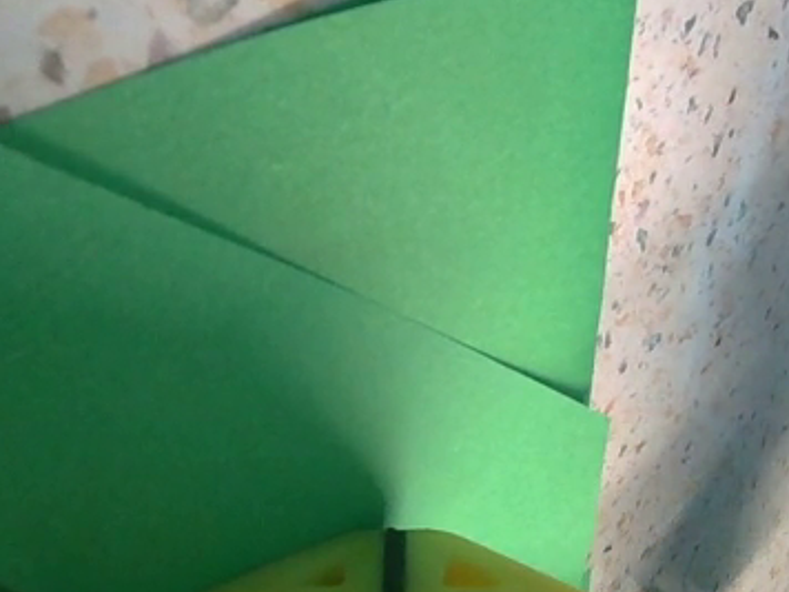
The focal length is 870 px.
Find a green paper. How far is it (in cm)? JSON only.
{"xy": [107, 406], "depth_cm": 6.0}
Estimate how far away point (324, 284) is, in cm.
7.1
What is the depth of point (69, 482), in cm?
6.0
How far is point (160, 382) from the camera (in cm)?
6.3
